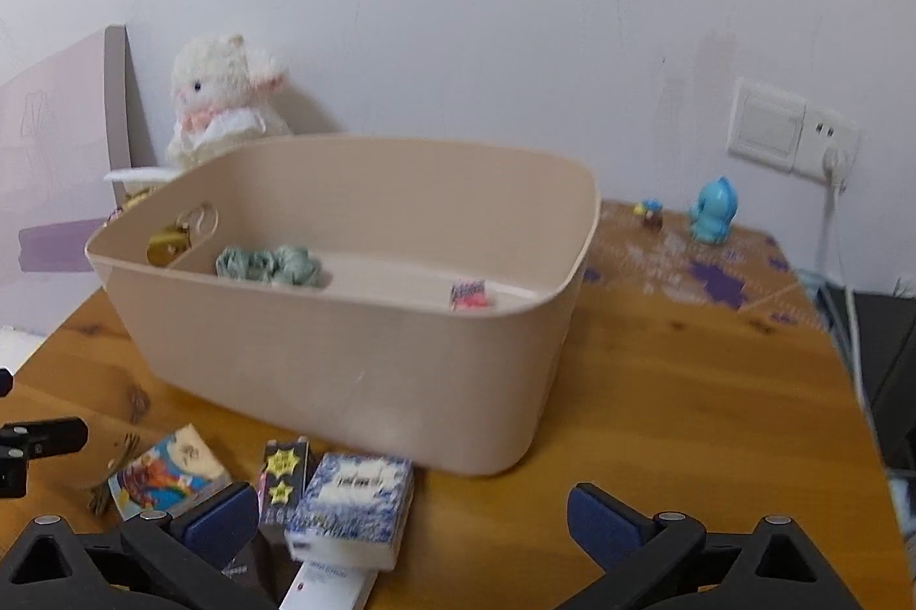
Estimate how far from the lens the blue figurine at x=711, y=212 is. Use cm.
42.4 cm.
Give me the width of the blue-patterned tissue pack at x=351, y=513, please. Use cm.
4.9 cm.
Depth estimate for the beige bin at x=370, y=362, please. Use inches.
7.9 in.
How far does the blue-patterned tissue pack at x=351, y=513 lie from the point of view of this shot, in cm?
20.7 cm.
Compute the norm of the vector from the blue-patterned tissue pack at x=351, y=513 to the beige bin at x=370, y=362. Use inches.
2.6 in.
